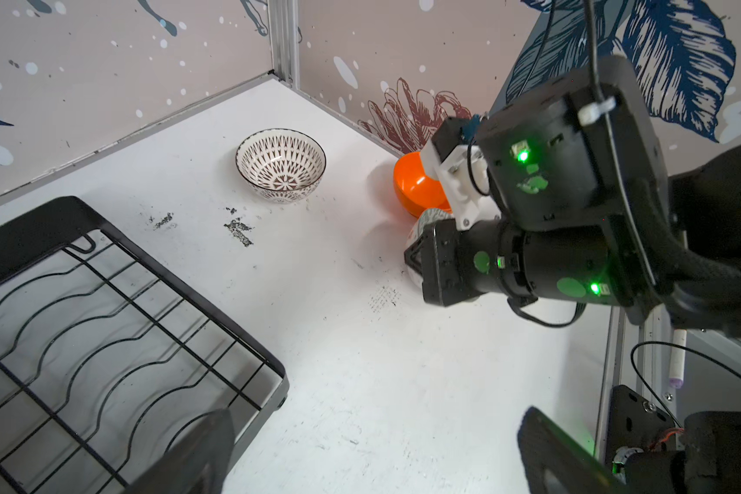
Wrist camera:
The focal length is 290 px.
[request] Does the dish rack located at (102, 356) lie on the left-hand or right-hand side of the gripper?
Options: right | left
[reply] left
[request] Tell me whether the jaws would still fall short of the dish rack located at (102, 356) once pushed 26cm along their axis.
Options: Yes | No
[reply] No
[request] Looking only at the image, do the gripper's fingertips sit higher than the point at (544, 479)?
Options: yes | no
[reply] yes
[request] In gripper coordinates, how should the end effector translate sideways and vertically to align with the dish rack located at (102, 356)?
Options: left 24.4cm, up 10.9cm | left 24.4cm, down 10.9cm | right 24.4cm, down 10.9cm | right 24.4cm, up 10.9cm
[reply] left 24.4cm, down 10.9cm
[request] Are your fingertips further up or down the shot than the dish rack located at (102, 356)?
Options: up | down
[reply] down
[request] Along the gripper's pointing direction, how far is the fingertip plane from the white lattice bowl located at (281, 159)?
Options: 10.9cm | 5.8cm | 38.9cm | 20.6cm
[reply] 38.9cm
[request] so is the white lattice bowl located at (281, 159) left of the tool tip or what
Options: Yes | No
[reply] Yes
